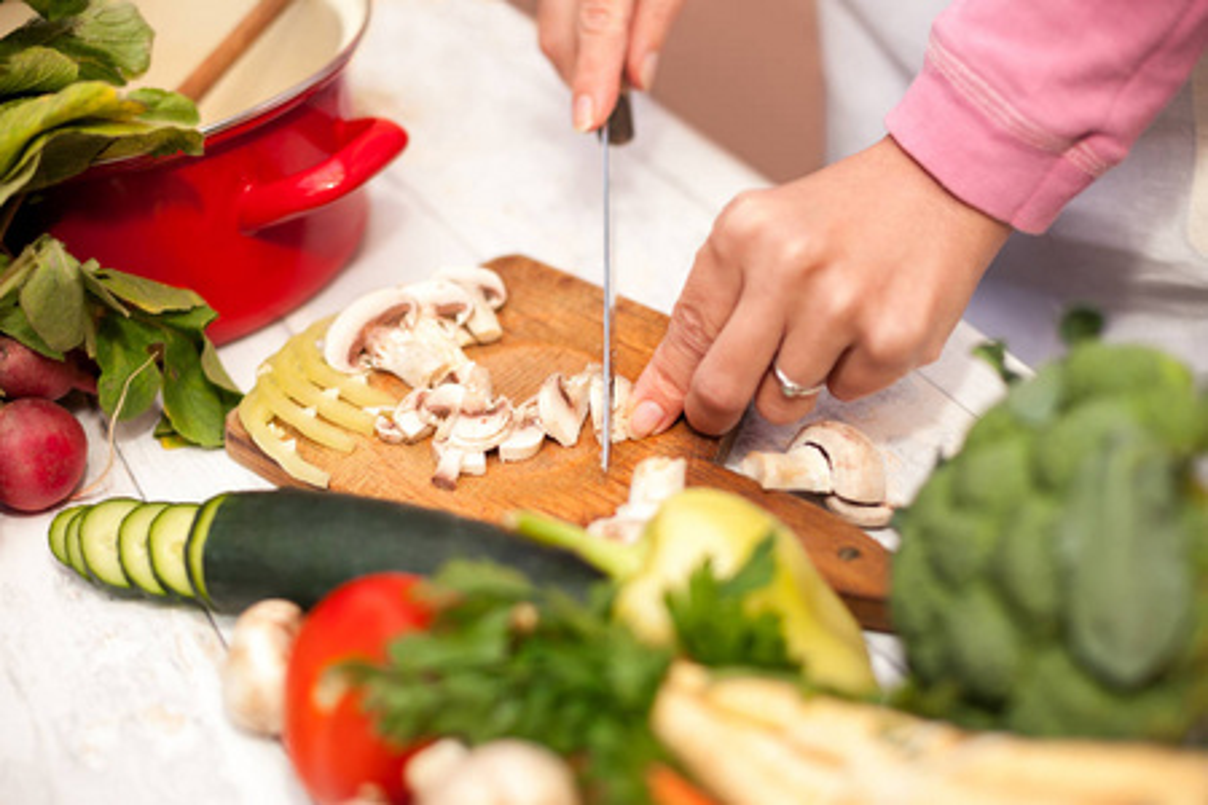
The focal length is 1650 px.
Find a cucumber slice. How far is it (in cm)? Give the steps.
Location: (140, 548)
Opposite edges: (140, 505), (143, 591)
Apparent size = √((143 - 140)² + (591 - 505)²) = 86 px
True size ≈ 3.3 cm
Depth = focal length × true size / apparent size = 1650 × 3.3 / 86 = 63.3 cm
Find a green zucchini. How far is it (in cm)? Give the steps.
Location: (344, 548)
Opposite edges: (189, 543), (597, 575)
Apparent size = √((597 - 189)² + (575 - 543)²) = 409 px
True size ≈ 15.2 cm
Depth = focal length × true size / apparent size = 1650 × 15.2 / 409 = 61.3 cm
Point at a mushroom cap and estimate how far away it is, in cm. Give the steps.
Location: (846, 460)
Opposite edges: (812, 425), (884, 500)
Apparent size = √((884 - 812)² + (500 - 425)²) = 104 px
True size ≈ 4.3 cm
Depth = focal length × true size / apparent size = 1650 × 4.3 / 104 = 68.2 cm
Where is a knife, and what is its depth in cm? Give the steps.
Location: (608, 140)
Opposite edges: (605, 470), (621, 92)
Apparent size = √((621 - 605)² + (470 - 92)²) = 378 px
True size ≈ 17.5 cm
Depth = focal length × true size / apparent size = 1650 × 17.5 / 378 = 76.4 cm
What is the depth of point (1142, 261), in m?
0.756
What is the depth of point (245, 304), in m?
0.777
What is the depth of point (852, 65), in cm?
84.6
